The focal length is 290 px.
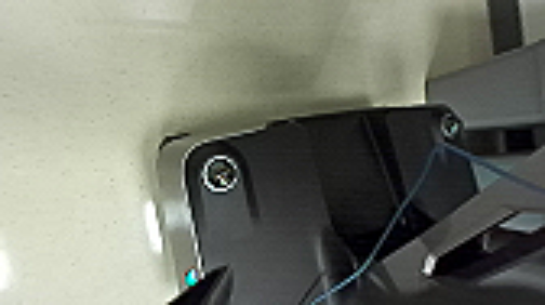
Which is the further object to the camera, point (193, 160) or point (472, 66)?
point (472, 66)

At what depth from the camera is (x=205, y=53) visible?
733 mm

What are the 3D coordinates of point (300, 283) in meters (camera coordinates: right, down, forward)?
(0.043, 0.203, 0.455)

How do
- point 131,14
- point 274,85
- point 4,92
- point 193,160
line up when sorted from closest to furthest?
point 193,160 → point 4,92 → point 131,14 → point 274,85

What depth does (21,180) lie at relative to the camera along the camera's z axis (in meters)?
0.575

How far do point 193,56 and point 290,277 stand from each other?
1.804 ft

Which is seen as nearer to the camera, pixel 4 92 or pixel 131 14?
pixel 4 92

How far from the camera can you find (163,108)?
681mm

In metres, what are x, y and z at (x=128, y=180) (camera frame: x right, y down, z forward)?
(-0.316, 0.060, 0.643)

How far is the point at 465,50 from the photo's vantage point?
1.208 m

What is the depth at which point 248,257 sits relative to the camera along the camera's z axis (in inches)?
17.30

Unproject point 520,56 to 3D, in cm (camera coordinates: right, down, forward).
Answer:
(68.9, -26.7, 81.4)

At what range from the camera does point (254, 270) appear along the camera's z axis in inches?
17.28

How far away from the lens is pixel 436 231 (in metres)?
0.348

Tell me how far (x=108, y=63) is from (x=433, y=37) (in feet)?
3.649

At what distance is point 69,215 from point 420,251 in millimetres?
641

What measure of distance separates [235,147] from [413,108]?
41.4 centimetres

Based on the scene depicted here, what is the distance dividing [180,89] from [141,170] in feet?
0.685

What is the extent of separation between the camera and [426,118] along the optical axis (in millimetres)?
644

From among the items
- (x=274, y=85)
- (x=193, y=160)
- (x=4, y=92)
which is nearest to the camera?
(x=193, y=160)

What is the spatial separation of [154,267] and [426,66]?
111.0 cm

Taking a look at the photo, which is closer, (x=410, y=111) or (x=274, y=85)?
(x=410, y=111)

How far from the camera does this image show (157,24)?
692 mm
